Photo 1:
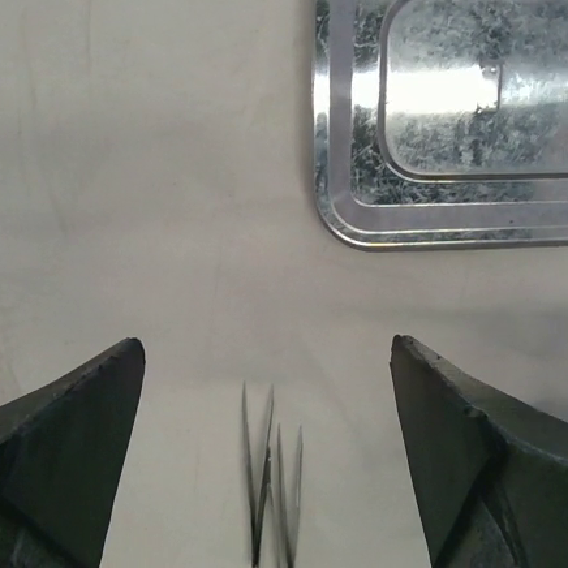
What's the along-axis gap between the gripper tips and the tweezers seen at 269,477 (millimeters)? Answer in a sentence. For the fingertips to be even with the tweezers seen at 269,477, the arm must advance 24 mm.
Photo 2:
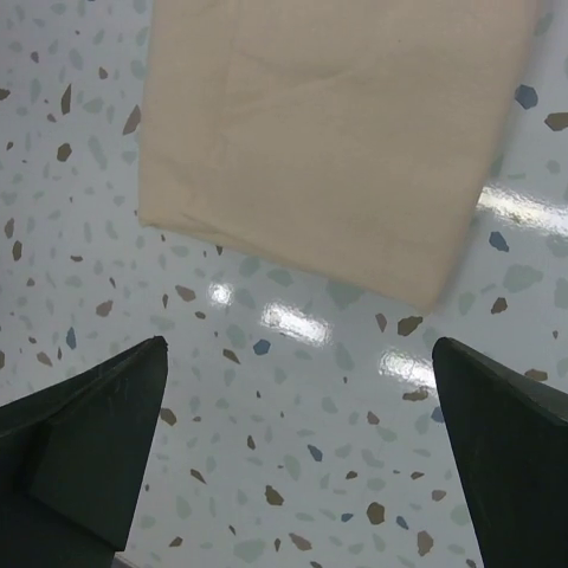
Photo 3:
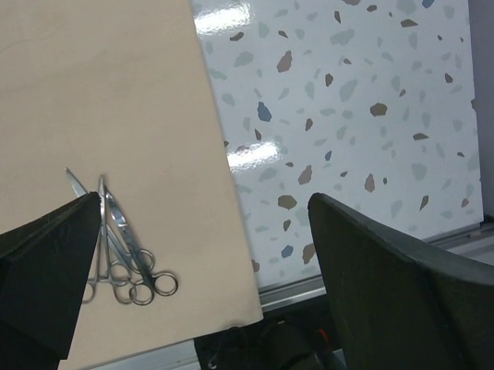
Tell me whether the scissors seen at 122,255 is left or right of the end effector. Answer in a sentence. The scissors seen at 122,255 are positioned to the gripper's left.
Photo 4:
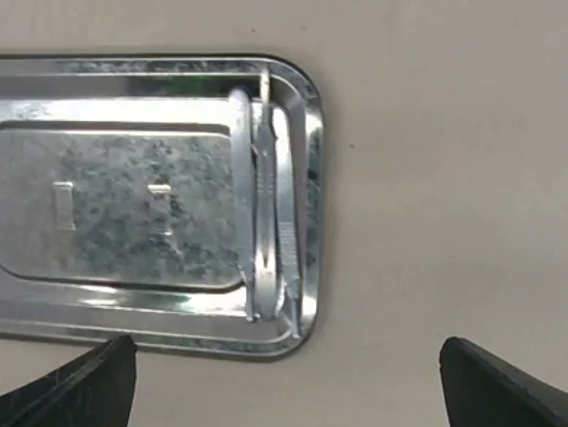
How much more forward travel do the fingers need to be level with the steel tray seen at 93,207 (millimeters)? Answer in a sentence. Counting only the direction the gripper points, the steel tray seen at 93,207 is ahead of the jaw tips by 161 mm.
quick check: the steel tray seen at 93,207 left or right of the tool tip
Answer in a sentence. With respect to the fingers, the steel tray seen at 93,207 is located on the left.
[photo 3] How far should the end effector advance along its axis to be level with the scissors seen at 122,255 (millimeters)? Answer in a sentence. The axial distance from the jaws to the scissors seen at 122,255 is 82 mm.
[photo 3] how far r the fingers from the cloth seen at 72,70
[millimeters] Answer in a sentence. The gap between the jaw tips and the cloth seen at 72,70 is about 244 mm.
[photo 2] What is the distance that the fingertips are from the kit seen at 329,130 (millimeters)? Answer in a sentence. From the end effector fingertips to the kit seen at 329,130 it is 199 mm.
